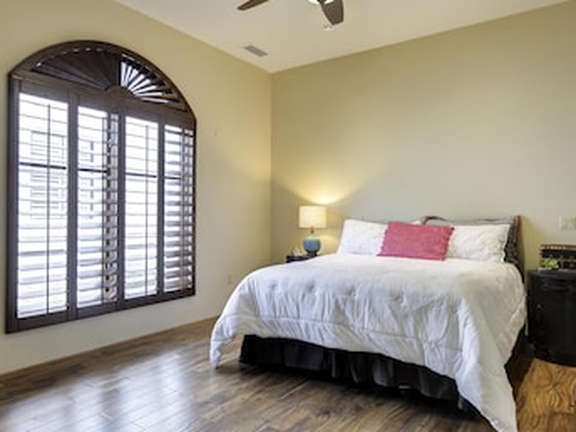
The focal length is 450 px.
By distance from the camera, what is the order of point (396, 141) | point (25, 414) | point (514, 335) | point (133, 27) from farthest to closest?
point (396, 141) > point (133, 27) > point (514, 335) > point (25, 414)

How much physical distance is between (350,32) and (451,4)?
3.15ft

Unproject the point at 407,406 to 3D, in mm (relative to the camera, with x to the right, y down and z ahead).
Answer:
(704, 1138, 2730)

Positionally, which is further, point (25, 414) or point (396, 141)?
point (396, 141)

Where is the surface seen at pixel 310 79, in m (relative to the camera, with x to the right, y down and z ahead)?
(0.25, -1.64, 5.49)

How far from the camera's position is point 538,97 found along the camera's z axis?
4.19 m

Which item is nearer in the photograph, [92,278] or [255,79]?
[92,278]

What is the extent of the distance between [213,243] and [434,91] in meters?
2.77

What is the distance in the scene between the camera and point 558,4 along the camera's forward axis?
13.5 ft

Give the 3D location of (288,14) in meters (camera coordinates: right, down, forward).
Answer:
(-0.01, -1.82, 4.11)

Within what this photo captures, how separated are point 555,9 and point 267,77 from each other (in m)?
3.06

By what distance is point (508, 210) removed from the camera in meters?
4.29

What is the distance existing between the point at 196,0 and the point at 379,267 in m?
2.70

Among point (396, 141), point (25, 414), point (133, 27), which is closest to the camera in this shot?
point (25, 414)

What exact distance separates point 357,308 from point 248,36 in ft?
10.2

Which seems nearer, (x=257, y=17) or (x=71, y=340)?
(x=71, y=340)

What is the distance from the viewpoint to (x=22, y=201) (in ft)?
10.2

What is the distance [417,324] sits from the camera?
269 centimetres

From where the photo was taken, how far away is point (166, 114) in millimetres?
4237

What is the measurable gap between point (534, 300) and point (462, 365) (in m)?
1.59

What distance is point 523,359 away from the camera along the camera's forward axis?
3753 mm

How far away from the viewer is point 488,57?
442 centimetres

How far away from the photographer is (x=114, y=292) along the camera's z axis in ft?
12.3
